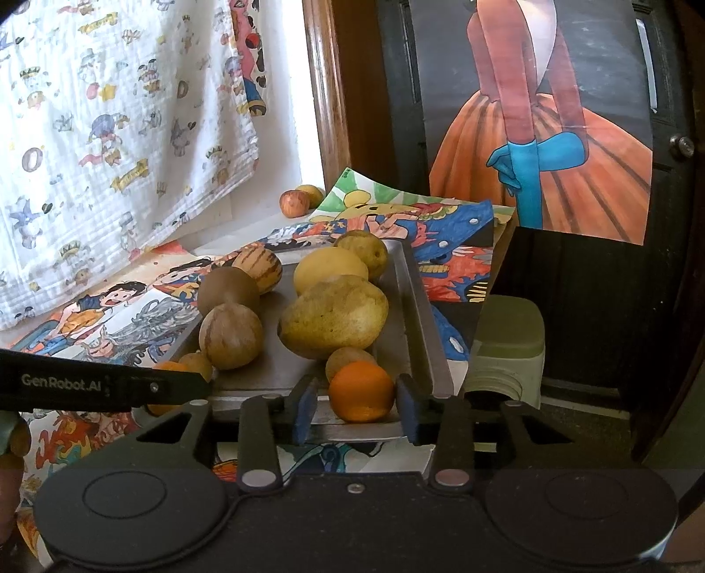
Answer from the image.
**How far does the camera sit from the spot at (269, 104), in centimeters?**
61.8 centimeters

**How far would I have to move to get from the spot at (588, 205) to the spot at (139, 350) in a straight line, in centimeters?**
89.1 centimeters

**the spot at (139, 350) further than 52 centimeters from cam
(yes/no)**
no

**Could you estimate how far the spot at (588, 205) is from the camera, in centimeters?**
62.5 centimeters

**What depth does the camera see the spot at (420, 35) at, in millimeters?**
625 millimeters

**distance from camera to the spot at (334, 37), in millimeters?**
546 millimeters

